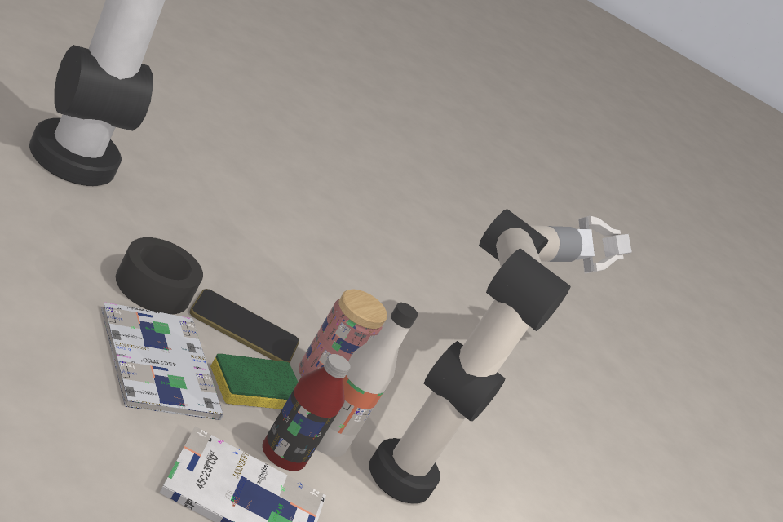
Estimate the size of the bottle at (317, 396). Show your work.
Actual size ≈ 16.5 cm
Opposite edges: (276, 464), (342, 357)
Size in pixels = √((342 − 276)² + (464 − 357)²) = 126 px
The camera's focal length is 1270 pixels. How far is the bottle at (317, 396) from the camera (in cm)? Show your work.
Depth = focal length × actual size ÷ size in pixels = 1270 × 16.5 ÷ 126 = 166.3 cm
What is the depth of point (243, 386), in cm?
165.7
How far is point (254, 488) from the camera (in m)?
1.52
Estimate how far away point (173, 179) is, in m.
2.06
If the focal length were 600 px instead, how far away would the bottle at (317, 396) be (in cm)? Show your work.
Depth = focal length × actual size ÷ size in pixels = 600 × 16.5 ÷ 126 = 78.6 cm
